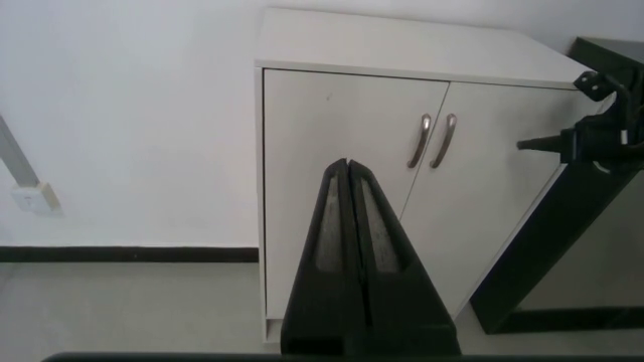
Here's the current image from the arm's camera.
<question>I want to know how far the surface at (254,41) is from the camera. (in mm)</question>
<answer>about 587 mm</answer>
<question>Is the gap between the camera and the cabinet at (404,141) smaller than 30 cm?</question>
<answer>nope</answer>
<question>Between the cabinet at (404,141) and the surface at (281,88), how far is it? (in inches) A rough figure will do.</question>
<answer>about 7 in</answer>
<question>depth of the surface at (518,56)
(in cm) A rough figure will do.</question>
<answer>about 48 cm</answer>
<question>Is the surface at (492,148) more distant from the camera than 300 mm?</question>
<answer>yep</answer>
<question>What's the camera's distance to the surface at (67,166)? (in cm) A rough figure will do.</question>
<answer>about 72 cm</answer>
